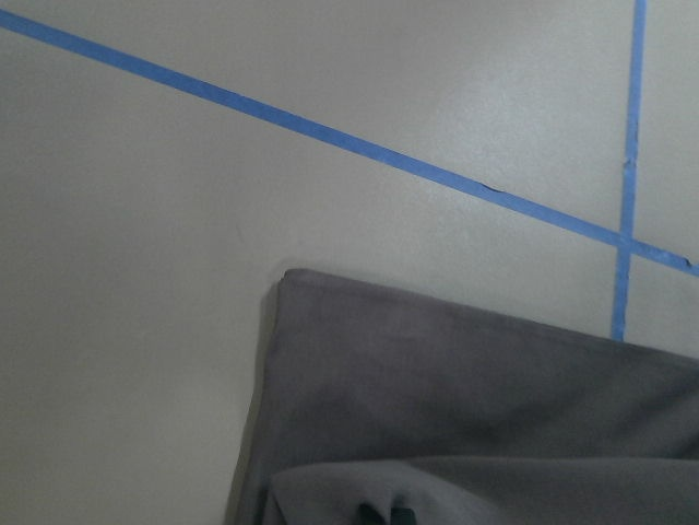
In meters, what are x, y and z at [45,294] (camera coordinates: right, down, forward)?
(-0.146, 0.014, 0.243)

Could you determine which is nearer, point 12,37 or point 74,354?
point 74,354

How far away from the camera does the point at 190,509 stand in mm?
234

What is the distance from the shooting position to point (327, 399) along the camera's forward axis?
0.259m

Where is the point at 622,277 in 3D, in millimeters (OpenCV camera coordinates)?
(172, 7, 321)

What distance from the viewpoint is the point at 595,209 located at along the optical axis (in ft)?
1.081

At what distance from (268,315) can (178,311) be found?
4.5cm

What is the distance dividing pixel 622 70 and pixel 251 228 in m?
0.291

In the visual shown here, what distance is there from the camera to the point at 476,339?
287mm

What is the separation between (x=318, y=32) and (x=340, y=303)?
0.171 metres

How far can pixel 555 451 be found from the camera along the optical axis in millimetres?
277

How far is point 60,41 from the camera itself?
0.276 m

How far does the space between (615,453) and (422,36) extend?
0.279 m

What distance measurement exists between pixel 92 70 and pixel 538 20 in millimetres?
295

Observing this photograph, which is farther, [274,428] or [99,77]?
[99,77]

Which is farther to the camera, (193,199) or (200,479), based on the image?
(193,199)

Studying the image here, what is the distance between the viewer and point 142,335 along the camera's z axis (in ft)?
0.815

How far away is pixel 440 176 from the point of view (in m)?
0.309

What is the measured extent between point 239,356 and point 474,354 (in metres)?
0.128

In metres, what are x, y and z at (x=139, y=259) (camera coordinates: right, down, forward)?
(-0.107, -0.003, 0.257)

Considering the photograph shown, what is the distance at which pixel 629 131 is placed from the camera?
352 millimetres

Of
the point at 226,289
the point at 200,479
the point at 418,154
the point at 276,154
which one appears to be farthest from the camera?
the point at 418,154

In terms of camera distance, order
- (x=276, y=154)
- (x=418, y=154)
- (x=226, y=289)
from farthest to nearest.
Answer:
1. (x=418, y=154)
2. (x=276, y=154)
3. (x=226, y=289)
